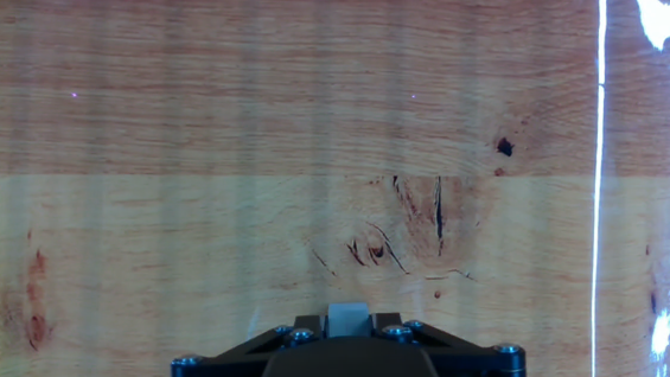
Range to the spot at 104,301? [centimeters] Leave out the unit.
28.9
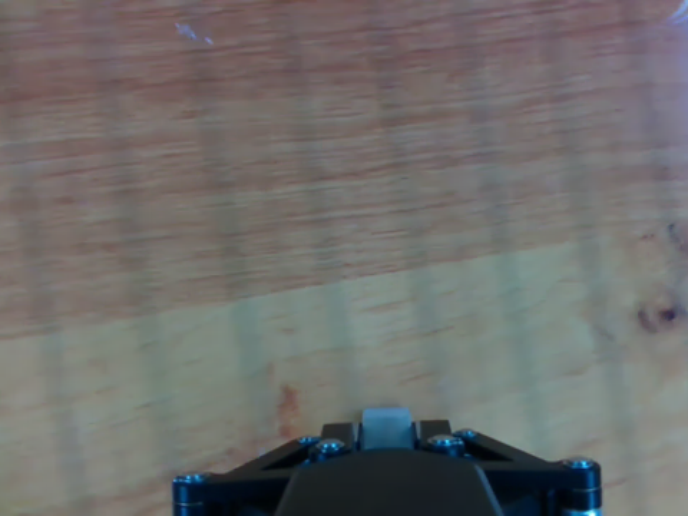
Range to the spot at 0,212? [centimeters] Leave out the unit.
28.7
